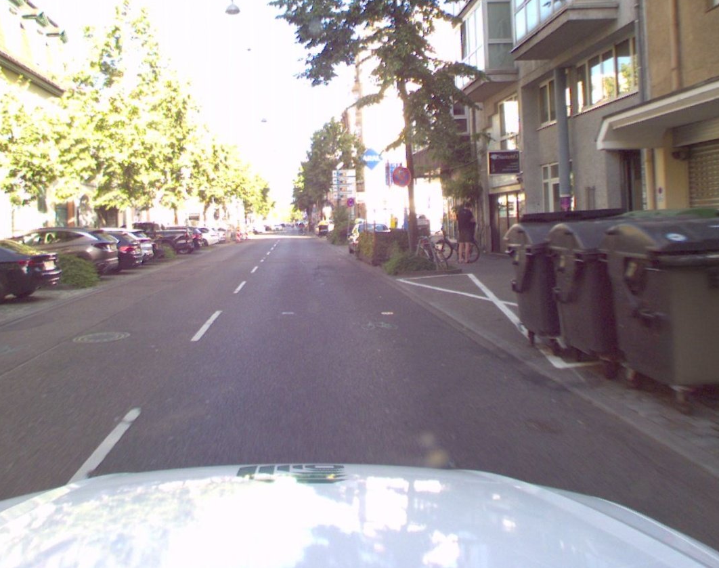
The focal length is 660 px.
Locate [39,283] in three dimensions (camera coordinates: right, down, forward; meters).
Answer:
(-6.98, -0.01, 13.59)

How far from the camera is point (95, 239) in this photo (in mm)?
18592

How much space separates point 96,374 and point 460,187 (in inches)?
761

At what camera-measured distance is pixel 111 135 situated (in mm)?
27312

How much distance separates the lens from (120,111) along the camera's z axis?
27.7 metres

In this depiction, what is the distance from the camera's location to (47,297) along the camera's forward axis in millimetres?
14464

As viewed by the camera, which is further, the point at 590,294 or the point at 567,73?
the point at 567,73

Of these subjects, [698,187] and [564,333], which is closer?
[564,333]

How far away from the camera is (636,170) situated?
56.3 feet

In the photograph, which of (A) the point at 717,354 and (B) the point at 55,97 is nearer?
(A) the point at 717,354

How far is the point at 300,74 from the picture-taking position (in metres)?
17.6

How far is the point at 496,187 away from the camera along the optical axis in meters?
24.6

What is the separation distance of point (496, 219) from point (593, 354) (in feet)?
63.5

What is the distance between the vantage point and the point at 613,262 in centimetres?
581

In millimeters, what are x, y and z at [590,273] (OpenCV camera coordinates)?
(2043, -121, 6279)

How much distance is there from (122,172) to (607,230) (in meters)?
27.2

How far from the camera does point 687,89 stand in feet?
34.5

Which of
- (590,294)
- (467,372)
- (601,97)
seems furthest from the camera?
(601,97)

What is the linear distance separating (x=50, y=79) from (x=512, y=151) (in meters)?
23.1

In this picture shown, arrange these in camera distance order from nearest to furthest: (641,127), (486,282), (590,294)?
(590,294) < (641,127) < (486,282)

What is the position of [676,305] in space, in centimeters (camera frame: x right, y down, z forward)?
(227, 13, 515)

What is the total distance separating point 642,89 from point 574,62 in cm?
443

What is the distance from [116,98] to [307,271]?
42.4 ft
